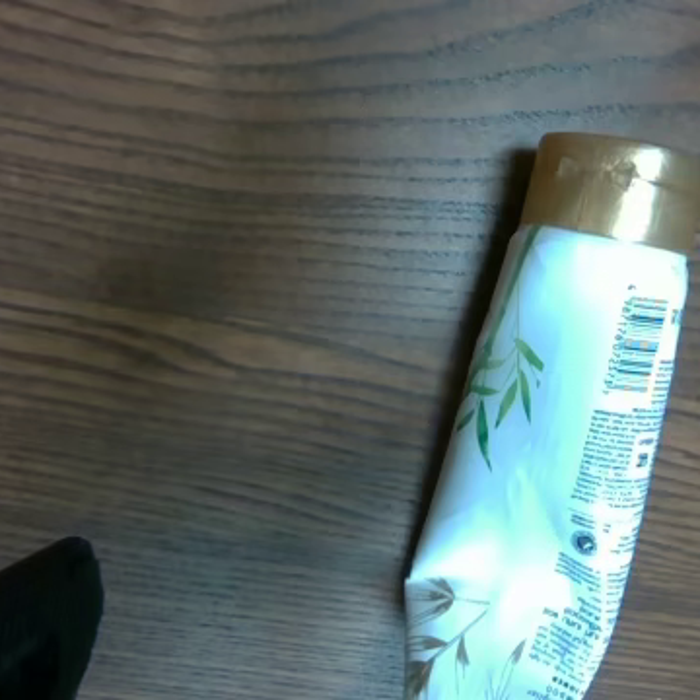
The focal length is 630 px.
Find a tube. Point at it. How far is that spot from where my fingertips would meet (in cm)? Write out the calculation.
Where the fingertips would meet: pixel (419, 575), depth: about 9.5 cm
Tube: pixel (520, 576), depth: about 19.2 cm
Ahead = object depth - fingertip depth = 19.2 - 9.5 = 9.7 cm
Right of the fingertips: about 3.0 cm
Down from the fingertips: about 3.5 cm
Total distance = sqrt(ahead^2 + right^2 + down^2) = sqrt(9.7^2 + 3.0^2 + 3.5^2) = 10.7 cm
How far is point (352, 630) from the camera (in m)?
0.23
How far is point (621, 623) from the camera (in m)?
0.24
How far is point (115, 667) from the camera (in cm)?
21.9
